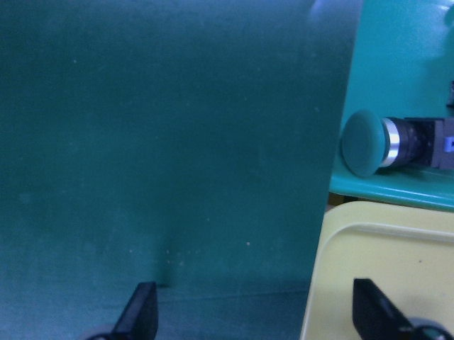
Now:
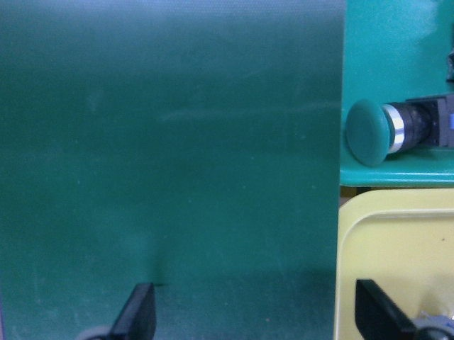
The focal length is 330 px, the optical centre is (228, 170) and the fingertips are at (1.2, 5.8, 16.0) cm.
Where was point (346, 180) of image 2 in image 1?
[335, 188]
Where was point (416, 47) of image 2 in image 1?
[422, 67]
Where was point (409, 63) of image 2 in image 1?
[413, 82]
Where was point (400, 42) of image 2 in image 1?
[407, 60]
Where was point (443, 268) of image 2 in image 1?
[416, 289]
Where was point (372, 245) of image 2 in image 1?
[350, 257]
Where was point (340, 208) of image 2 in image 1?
[325, 214]
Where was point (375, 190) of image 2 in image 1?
[362, 201]
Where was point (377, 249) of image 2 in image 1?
[354, 262]
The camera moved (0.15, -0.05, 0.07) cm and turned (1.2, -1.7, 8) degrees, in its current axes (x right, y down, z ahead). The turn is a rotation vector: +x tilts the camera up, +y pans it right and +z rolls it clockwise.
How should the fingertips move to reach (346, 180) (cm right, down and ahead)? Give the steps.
In image 1: (335, 188)
Lens distortion: small
With the camera's turn undone = (335, 188) rotated by (-1.2, 1.7, -8) degrees = (348, 179)
Shift in x = 348 - 346 = 2 px, too small to triangulate
Depth by eye ≈ 19.5 cm
Right of the camera = (x - centre x) × depth / focal length = (346 - 228) × 19.5 / 330 = 7.0 cm
Down from the camera = (y - centre y) × depth / focal length = (180 - 170) × 19.5 / 330 = 0.6 cm
From the fingertips = (right, down, depth) - fingertips = (7.0, 0.6, 19.5) - (1.2, 5.8, 16.0) = (5.8, -5.2, 3.5) cm
Between the fingers? no
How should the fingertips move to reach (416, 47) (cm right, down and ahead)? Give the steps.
In image 1: (422, 67)
Lens distortion: small
With the camera's turn undone = (422, 67) rotated by (-1.2, 1.7, -8) degrees = (418, 46)
Shift in x = 418 - 416 = 2 px, too small to triangulate
Depth by eye ≈ 21.1 cm
Right of the camera = (x - centre x) × depth / focal length = (416 - 228) × 21.1 / 330 = 12.0 cm
Down from the camera = (y - centre y) × depth / focal length = (47 - 170) × 21.1 / 330 = -7.9 cm
From the fingertips = (right, down, depth) - fingertips = (12.0, -7.9, 21.1) - (1.2, 5.8, 16.0) = (10.8, -13.7, 5.1) cm
Between the fingers? no
